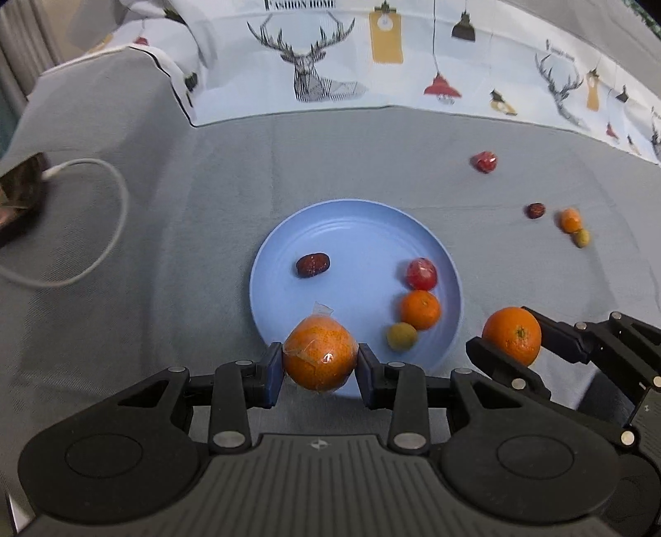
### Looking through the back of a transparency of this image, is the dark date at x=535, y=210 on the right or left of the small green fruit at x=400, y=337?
left

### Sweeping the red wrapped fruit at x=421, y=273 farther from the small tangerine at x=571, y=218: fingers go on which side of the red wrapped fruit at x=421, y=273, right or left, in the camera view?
right

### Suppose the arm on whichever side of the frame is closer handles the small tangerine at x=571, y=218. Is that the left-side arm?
no

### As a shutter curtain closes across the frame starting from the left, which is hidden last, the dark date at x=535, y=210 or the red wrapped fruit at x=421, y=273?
the dark date

